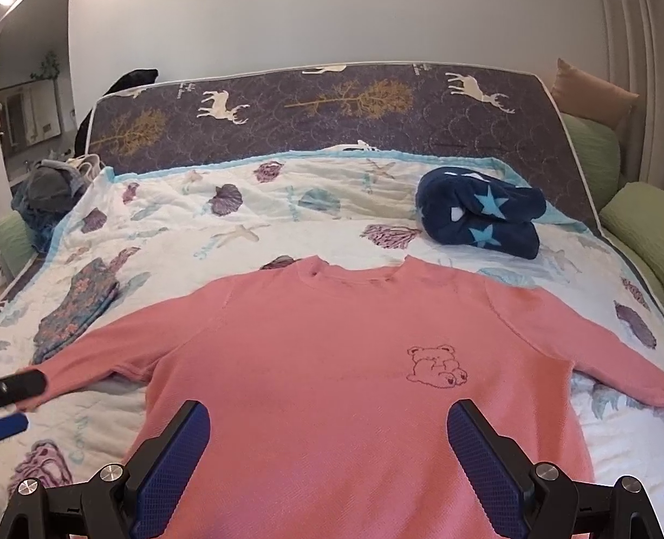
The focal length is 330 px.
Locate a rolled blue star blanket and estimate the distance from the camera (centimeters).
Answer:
(482, 219), 46.6 centimeters

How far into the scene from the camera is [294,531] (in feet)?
0.479

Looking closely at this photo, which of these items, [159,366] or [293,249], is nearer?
[159,366]

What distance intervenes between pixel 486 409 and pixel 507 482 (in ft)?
0.561

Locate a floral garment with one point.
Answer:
(78, 306)

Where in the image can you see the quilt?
(273, 219)

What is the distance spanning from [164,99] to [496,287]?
1405 mm

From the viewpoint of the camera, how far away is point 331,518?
0.154 m

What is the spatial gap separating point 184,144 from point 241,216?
1.794ft

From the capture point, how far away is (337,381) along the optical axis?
0.251 meters

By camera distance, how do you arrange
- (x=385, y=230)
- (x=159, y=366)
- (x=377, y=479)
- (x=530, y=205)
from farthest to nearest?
(x=385, y=230) > (x=530, y=205) > (x=159, y=366) > (x=377, y=479)

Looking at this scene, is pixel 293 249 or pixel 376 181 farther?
pixel 376 181

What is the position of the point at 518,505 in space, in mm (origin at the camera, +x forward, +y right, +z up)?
(54, 44, -53)

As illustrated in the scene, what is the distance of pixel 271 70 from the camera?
1220mm

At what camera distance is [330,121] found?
3.464ft

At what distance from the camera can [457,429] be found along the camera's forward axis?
0.097 meters

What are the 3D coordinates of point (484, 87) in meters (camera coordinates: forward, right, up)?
(1.034, 0.565, 0.705)

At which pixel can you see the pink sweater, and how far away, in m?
(355, 366), 0.265 m

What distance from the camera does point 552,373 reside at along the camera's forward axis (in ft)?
0.736

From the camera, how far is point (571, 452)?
16.2cm

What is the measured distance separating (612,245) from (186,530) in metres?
1.094

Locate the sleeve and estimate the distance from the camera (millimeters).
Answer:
(111, 349), 298 millimeters
